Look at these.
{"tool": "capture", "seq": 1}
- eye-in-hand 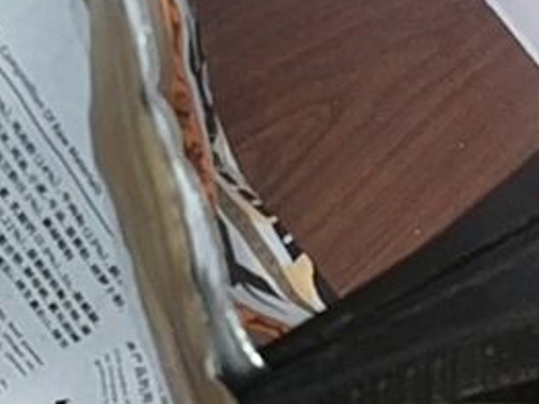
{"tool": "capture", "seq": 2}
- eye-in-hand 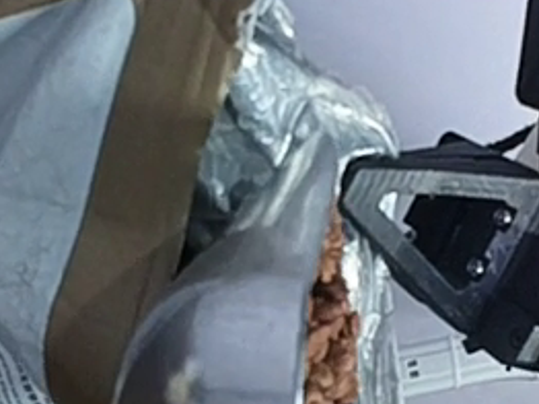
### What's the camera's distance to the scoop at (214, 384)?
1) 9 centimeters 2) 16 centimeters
1

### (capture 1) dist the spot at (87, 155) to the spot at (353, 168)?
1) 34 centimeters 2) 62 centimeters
1

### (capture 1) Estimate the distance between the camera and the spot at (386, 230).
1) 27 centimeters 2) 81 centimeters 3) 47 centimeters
3

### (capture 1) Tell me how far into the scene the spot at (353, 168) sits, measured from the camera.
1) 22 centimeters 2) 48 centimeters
2

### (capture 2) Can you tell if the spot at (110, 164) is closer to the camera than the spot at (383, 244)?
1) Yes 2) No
1

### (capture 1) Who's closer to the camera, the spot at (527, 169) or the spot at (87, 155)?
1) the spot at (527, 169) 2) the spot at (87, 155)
1

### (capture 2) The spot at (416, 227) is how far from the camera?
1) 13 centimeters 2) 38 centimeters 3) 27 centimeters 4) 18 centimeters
3

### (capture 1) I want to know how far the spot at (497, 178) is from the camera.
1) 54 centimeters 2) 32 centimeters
1

